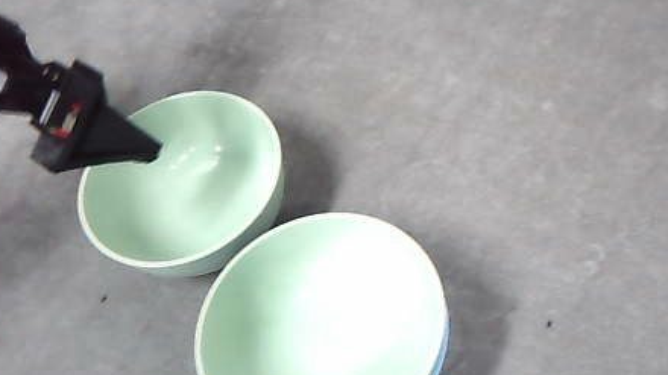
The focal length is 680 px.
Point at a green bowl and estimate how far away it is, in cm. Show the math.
Location: (172, 216)
Opposite edges: (112, 258), (261, 110)
Size in pixels = √((261 − 112)² + (258 − 110)²) = 210 px
Real size ≈ 13.5 cm
Depth = focal length × real size / size in pixels = 680 × 13.5 / 210 = 43.7 cm
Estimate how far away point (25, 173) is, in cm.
53.7
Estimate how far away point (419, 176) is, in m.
0.48
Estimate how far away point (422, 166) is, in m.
0.48
